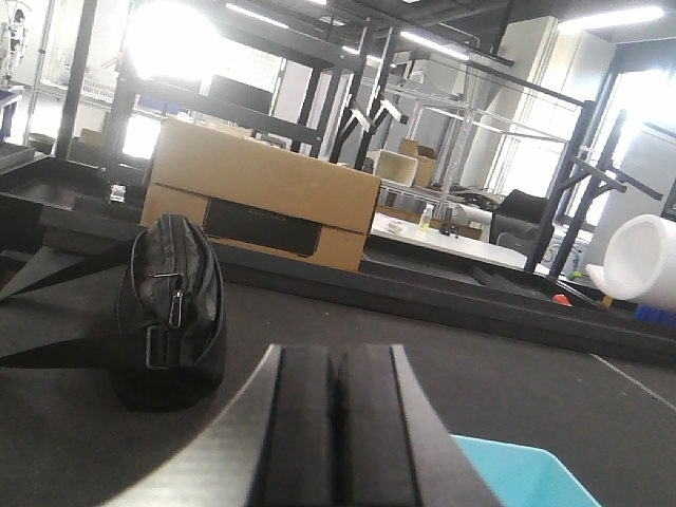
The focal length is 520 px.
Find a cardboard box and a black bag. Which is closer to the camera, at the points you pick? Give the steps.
Cardboard box: pixel (259, 194), depth ≈ 111.4 cm
Black bag: pixel (170, 311), depth ≈ 58.3 cm
Comparison: 58.3 < 111.4
Closer: black bag
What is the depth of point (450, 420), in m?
0.78
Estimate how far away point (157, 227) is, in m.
0.76
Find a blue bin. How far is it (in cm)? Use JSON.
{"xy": [518, 476], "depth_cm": 56.5}
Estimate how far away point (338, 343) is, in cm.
94.0
